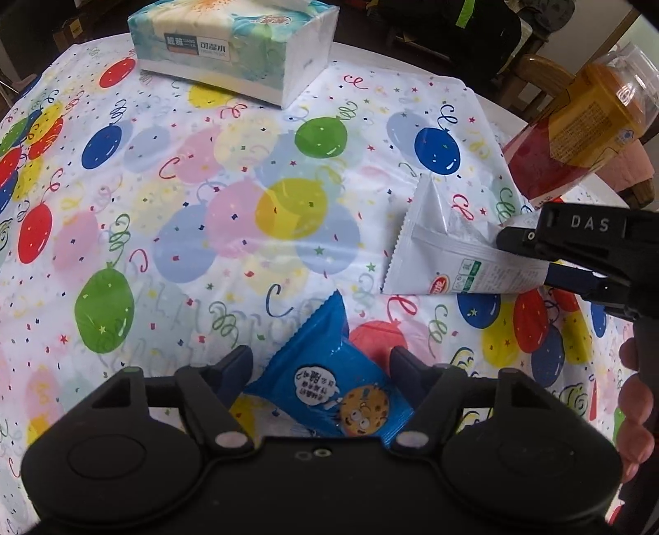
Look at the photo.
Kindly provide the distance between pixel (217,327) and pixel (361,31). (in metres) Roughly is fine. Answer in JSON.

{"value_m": 1.91}

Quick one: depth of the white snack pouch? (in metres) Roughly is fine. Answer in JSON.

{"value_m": 0.17}

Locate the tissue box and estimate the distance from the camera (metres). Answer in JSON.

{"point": [231, 45], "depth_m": 0.16}

